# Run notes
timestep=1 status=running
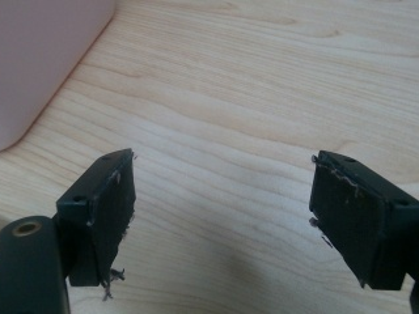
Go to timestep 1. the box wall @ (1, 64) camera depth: 12.3cm
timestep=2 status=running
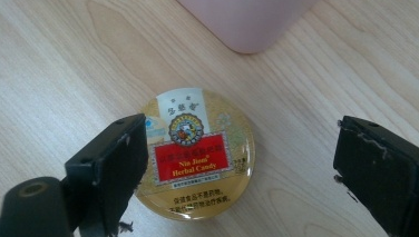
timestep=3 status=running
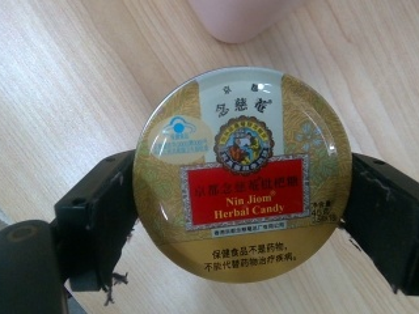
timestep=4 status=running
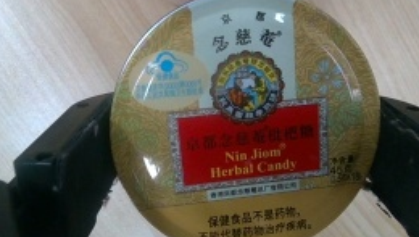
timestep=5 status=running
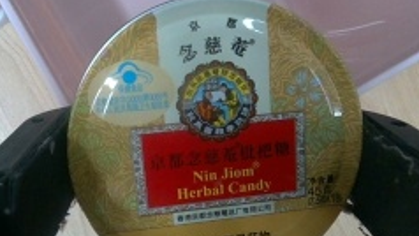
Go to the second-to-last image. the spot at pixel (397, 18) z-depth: 25.0cm
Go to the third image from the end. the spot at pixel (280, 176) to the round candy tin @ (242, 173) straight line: 1.1cm
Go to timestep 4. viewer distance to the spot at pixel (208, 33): 7.7cm
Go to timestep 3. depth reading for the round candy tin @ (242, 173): 8.1cm
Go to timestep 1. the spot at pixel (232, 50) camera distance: 20.0cm
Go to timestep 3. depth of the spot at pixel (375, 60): 20.1cm
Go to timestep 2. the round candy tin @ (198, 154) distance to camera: 12.7cm
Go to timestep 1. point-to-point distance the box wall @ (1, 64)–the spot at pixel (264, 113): 13.8cm
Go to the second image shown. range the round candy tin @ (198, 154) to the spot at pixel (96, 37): 10.7cm
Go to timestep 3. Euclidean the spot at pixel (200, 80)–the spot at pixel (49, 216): 16.2cm
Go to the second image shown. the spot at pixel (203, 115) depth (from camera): 13.1cm
